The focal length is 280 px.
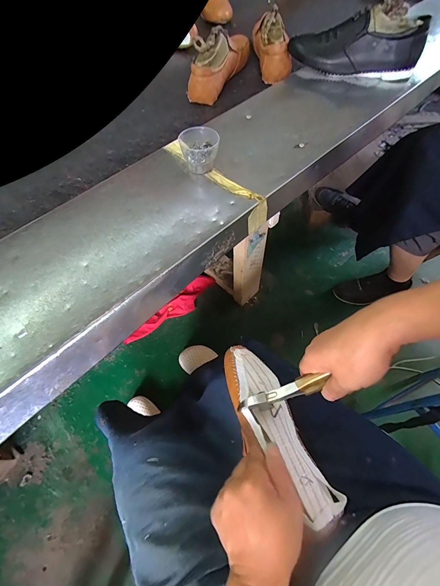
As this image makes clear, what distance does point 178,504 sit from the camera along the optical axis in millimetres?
378

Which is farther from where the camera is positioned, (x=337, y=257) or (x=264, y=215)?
(x=337, y=257)

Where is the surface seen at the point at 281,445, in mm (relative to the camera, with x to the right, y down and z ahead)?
(80, 199, 367)

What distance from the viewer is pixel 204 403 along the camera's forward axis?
1.666 feet

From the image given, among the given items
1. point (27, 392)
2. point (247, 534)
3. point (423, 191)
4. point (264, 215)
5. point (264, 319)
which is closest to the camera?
point (247, 534)

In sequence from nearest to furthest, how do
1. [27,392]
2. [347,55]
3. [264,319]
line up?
[27,392] < [347,55] < [264,319]

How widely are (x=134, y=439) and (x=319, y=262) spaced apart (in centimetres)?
101.5

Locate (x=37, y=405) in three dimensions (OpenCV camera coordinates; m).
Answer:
(-0.216, 0.133, 0.333)

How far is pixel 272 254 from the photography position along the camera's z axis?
46.82 inches

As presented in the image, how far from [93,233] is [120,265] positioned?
7.5 centimetres

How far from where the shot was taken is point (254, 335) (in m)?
1.078

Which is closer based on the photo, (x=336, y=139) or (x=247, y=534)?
(x=247, y=534)

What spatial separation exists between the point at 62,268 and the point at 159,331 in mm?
711

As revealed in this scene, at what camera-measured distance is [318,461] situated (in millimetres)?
378

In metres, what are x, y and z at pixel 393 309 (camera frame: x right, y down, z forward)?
(0.156, 0.015, 0.254)

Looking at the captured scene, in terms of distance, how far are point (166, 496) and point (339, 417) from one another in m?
0.269

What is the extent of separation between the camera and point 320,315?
1.092 m

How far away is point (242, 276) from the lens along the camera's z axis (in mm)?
903

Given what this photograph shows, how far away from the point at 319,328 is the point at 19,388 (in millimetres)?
956

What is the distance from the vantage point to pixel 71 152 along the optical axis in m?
0.587

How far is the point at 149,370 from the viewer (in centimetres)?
100.7

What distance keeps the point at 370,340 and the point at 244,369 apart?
0.695 feet

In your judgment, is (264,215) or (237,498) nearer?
(237,498)
